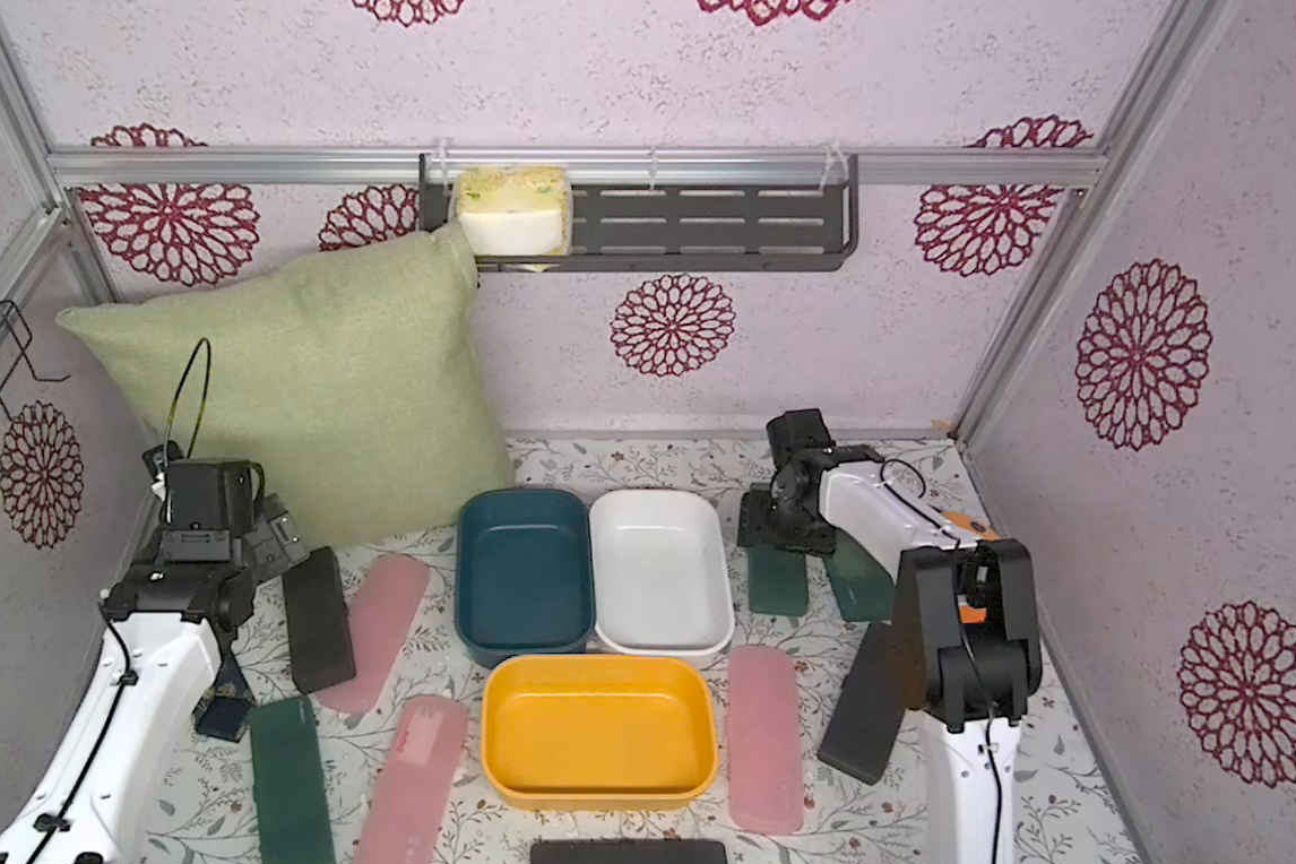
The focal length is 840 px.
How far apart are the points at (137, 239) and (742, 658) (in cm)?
89.4
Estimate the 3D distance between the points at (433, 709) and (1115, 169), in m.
0.97
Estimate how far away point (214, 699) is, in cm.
96.5
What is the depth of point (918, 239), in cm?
105.7
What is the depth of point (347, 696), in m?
0.96
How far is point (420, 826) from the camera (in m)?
0.88
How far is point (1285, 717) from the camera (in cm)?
76.1
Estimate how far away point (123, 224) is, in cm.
101.4
